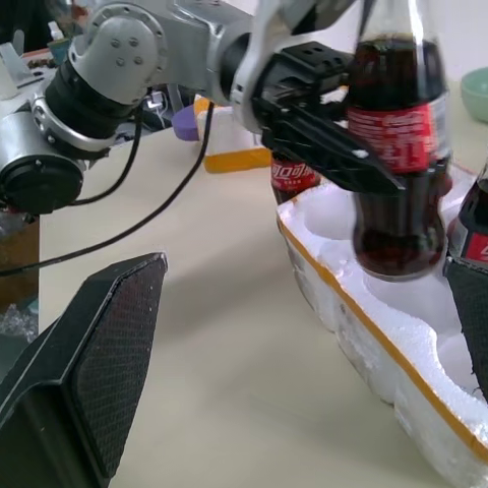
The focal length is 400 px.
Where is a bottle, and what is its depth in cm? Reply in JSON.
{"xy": [398, 83], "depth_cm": 19.4}
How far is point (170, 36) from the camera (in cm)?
26.2
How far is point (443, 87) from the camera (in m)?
0.202
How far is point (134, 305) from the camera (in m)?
0.079
